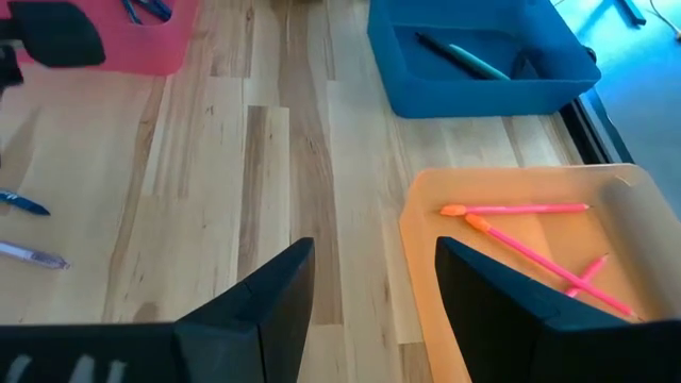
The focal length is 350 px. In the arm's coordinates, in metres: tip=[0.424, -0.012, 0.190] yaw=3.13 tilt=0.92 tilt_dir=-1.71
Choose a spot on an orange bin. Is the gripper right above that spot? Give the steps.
Orange bin: at (452, 321)
Where the gripper would land: (318, 342)
Gap right in the picture ≈ 0.017 m
Gap up in the picture ≈ -0.022 m (measured parallel to the ground, though from here the point appears above the landing spot)
Picture right, in the arm's axes = (cos(yaw), sin(yaw)) = (cos(3.13), sin(3.13)) = (-1.000, 0.012)
Picture up, in the arm's axes = (-sin(yaw), cos(yaw)) = (-0.012, -1.000)
Move = gap right × picture right + gap up × picture up = 0.017 × (-1.000, 0.012) + (-0.022) × (-0.012, -1.000) = (-0.017, 0.022) m
New position = tip + move = (0.424, -0.012) + (-0.017, 0.022) = (0.407, 0.010) m
Distance to move = √((-0.017)² + 0.022²) = 0.028 m
Lined up (within 0.02 m)? 0.028 ≥ 0.02, so no
